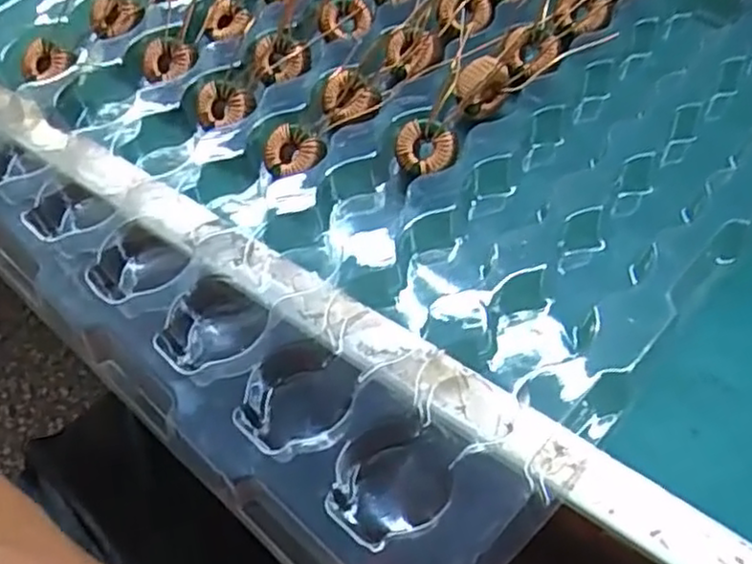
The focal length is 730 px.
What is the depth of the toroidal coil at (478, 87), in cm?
27.6
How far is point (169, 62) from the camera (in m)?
0.289
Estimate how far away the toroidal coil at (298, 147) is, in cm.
26.5
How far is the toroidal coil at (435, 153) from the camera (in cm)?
26.1
